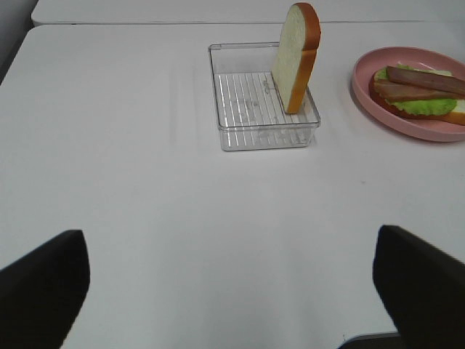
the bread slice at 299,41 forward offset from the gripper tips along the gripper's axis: 385 mm
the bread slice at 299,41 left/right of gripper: right
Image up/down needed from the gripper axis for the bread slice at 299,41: up
